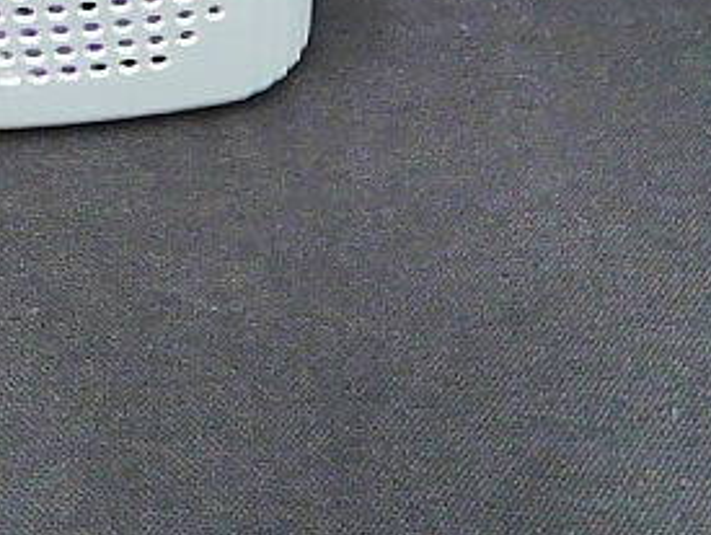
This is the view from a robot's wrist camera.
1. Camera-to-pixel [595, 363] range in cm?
39.4 cm
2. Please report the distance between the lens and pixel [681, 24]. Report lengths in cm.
46.9 cm
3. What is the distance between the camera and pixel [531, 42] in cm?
46.1 cm
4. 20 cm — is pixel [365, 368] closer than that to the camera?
no
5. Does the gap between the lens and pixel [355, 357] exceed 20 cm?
yes
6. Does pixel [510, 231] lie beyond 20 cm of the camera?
yes
